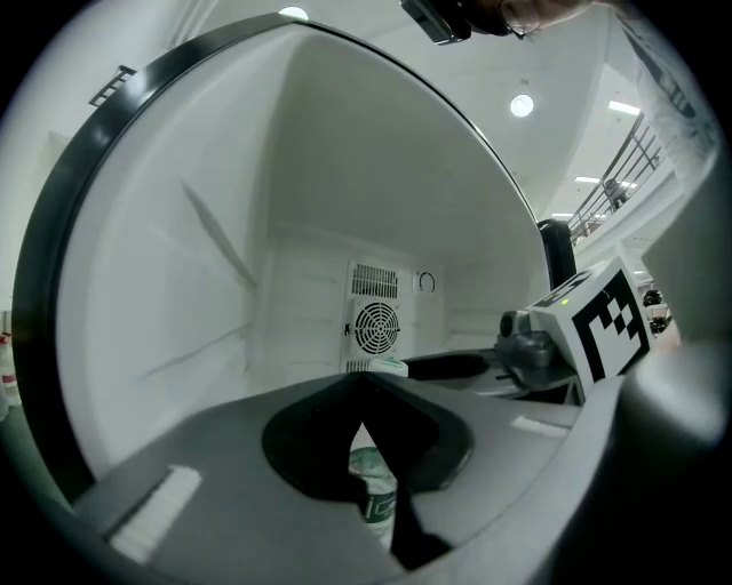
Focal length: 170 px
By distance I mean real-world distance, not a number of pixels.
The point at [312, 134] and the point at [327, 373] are 26.3 cm apart.
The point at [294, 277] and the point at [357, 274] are 9.4 cm apart.
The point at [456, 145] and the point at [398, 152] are 4.6 cm apart.
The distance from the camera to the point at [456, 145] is 9.9 cm.
